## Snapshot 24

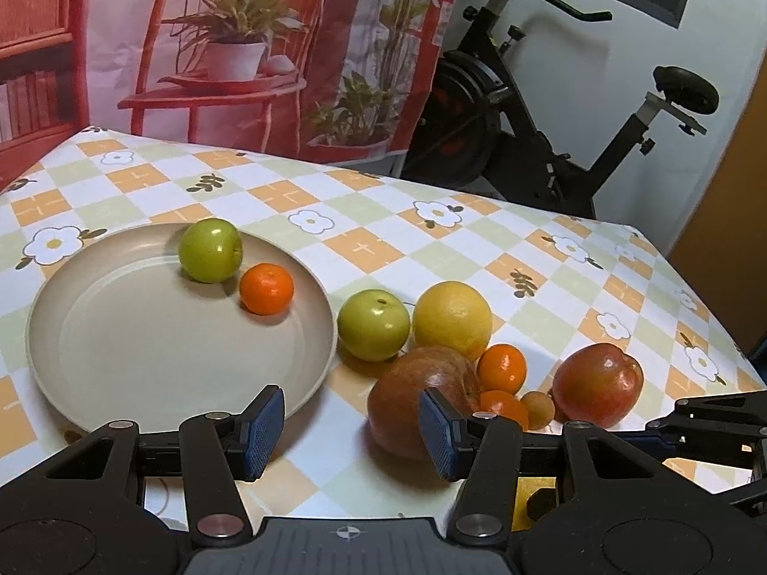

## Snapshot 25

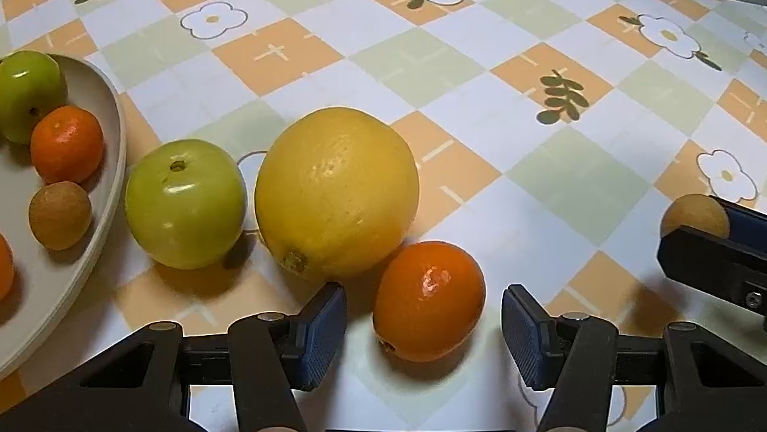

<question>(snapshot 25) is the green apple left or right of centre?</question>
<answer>left</answer>
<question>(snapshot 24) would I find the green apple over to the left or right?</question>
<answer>left</answer>
